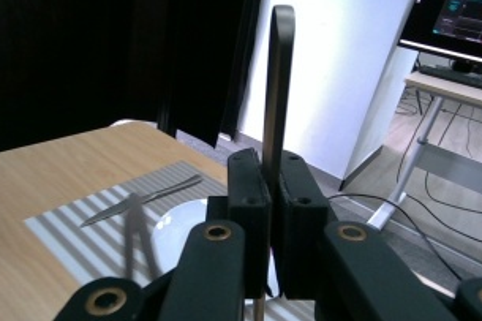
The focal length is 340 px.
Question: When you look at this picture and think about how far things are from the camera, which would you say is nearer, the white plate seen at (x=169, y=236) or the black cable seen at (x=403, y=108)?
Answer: the white plate

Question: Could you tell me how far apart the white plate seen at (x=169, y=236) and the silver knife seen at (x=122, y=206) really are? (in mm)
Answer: ~102 millimetres

